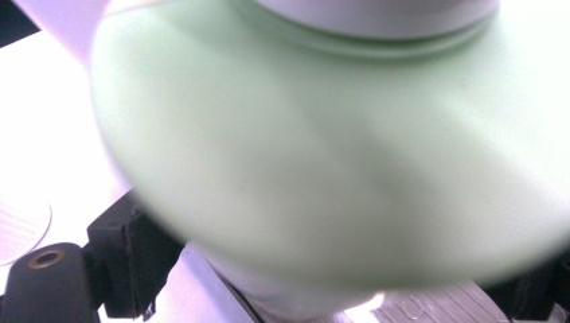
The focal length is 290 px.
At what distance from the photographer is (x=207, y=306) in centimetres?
19.1

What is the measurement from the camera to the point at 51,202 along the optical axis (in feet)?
0.741

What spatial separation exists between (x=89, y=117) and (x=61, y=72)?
7.5 cm

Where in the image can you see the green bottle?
(323,150)

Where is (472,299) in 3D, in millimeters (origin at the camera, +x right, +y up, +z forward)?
(125, -92, 193)

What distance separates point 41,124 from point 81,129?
0.129 feet

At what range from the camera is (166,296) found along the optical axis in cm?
19.4

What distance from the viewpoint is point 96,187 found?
23.2 centimetres

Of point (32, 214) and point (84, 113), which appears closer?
point (32, 214)

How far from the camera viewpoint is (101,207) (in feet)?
0.734

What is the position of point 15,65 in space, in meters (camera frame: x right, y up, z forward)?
(-0.276, 0.098, 0.298)

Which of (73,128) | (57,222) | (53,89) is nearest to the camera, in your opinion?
(57,222)

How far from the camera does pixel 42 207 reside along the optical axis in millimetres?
223

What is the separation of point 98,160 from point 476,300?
30.3cm

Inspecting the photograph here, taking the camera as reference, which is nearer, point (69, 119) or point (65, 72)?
point (69, 119)

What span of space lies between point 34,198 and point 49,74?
139 mm

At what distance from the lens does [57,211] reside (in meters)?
0.222

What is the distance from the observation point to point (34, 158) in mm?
245
